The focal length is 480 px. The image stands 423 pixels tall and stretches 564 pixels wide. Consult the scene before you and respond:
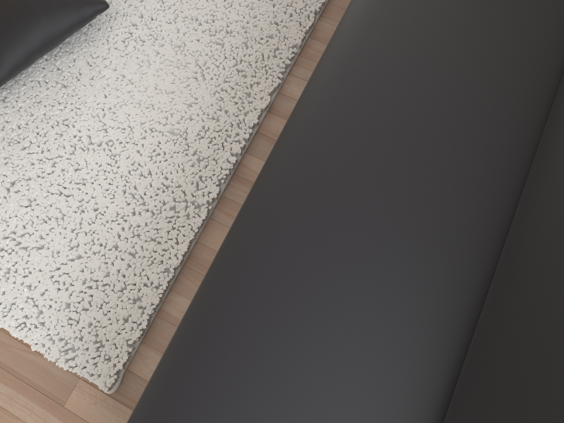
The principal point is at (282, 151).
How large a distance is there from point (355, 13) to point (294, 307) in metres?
0.77

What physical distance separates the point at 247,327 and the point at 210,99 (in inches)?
35.9

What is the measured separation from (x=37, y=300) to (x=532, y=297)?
139 cm

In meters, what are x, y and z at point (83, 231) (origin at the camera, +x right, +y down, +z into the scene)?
(-0.65, 0.26, 1.58)

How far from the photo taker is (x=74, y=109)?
1.74m

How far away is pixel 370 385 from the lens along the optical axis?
977 mm

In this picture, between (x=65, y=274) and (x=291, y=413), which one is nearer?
(x=291, y=413)

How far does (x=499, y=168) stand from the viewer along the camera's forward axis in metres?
1.12

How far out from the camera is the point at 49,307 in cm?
150

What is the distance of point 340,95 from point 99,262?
94cm

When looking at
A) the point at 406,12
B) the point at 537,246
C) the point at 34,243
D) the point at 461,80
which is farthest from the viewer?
the point at 34,243

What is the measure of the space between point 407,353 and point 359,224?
11.0 inches

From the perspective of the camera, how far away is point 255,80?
1741 millimetres

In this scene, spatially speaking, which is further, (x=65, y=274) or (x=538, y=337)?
(x=65, y=274)

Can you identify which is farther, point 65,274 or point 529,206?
point 65,274

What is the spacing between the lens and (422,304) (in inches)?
40.3

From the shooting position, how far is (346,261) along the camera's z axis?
1.07 metres

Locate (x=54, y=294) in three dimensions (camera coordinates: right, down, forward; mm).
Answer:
(-709, 447, 1512)

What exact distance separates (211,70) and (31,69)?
68 cm

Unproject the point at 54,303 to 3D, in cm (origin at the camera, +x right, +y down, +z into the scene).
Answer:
(-71, 47, 150)

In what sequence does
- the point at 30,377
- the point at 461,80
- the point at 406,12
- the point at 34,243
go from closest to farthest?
the point at 461,80
the point at 406,12
the point at 30,377
the point at 34,243

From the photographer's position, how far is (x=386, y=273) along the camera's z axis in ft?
3.45

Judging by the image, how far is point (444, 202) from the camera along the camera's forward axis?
3.60 ft
